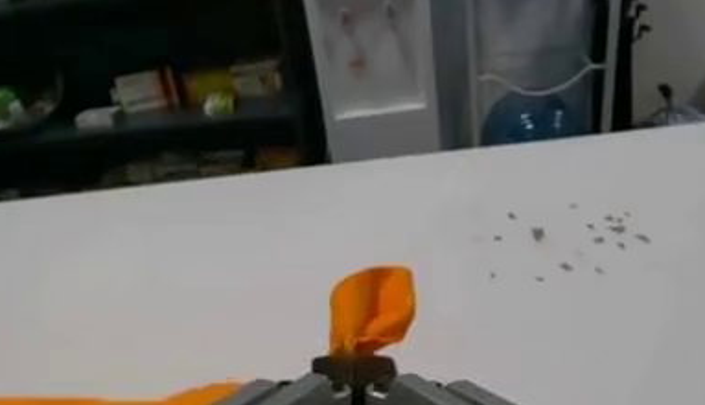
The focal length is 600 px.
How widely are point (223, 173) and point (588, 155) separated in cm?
154.9

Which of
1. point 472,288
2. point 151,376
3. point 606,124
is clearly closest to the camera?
point 151,376

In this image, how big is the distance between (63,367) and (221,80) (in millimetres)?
1528

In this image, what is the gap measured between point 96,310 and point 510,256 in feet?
1.017

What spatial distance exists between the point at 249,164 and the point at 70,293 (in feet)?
5.055

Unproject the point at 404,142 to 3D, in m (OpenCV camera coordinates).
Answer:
(0.135, -0.159, 1.632)

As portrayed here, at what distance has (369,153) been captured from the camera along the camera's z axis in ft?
5.428

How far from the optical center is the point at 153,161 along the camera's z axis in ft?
6.650

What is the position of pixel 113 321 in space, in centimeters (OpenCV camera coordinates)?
(-17.6, 8.7, 43.2)

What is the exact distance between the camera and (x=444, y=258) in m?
0.442

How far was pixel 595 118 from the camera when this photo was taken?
1665mm

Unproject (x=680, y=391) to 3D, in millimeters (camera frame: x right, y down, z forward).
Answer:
(170, 98, 317)

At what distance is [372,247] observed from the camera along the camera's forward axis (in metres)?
0.469

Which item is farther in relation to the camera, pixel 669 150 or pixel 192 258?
pixel 669 150

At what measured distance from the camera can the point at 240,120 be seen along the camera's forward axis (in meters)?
1.677

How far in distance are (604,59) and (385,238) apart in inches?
56.88

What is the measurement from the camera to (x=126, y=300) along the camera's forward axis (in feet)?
1.485

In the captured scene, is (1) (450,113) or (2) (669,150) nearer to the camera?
(2) (669,150)

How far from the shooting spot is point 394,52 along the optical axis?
5.014 ft

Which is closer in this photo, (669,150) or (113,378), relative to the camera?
(113,378)

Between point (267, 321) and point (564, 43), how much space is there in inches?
66.39

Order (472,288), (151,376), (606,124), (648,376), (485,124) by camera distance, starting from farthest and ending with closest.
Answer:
1. (485,124)
2. (606,124)
3. (472,288)
4. (151,376)
5. (648,376)

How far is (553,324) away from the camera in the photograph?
0.370 meters
